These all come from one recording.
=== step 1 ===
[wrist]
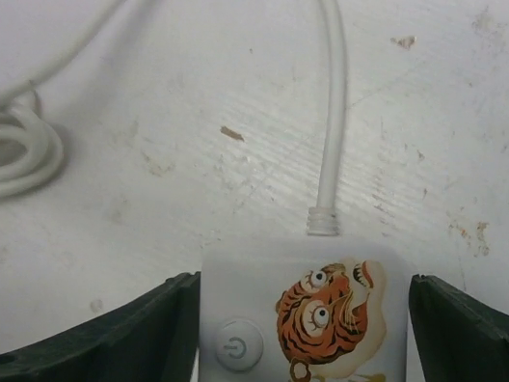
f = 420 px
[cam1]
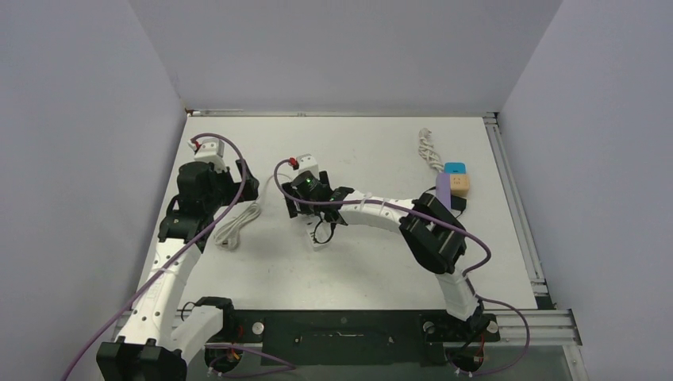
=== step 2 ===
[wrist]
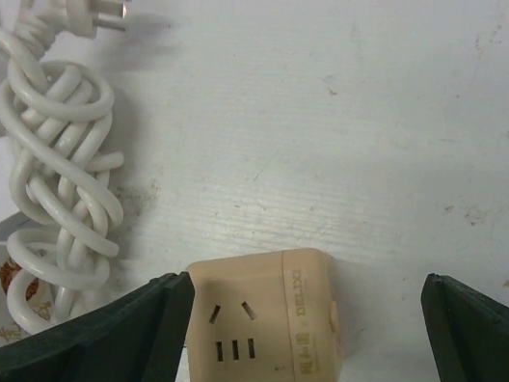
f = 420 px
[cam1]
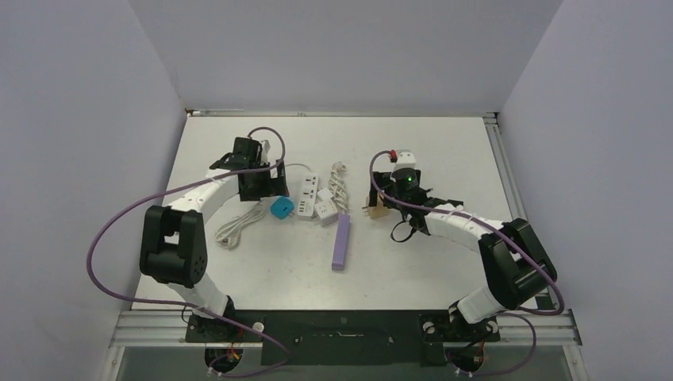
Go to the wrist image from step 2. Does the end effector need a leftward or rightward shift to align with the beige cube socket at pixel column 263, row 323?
left

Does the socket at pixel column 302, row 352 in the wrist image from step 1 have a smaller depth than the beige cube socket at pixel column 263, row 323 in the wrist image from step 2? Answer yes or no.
yes

